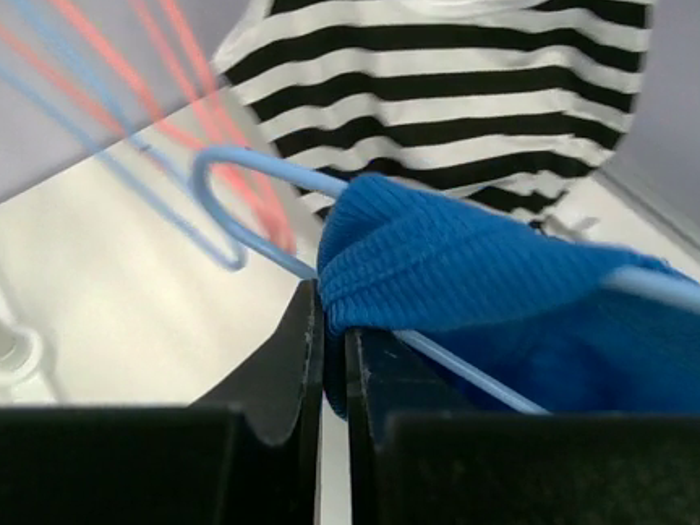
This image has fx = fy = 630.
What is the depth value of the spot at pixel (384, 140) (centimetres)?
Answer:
52
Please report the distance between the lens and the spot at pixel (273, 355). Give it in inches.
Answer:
4
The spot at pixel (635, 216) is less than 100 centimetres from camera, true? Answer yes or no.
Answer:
Yes.
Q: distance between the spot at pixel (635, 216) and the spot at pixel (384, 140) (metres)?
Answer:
0.32
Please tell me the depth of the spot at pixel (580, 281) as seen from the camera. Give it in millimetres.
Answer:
123
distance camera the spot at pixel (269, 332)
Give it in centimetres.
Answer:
11
